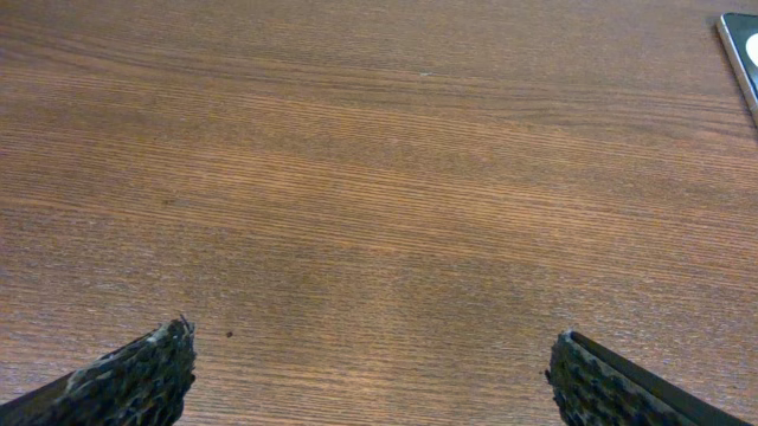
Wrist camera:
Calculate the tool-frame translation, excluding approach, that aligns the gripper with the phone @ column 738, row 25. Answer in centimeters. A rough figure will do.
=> right 28 centimeters and up 7 centimeters
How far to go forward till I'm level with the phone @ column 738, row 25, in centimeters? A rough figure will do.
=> 26 centimeters
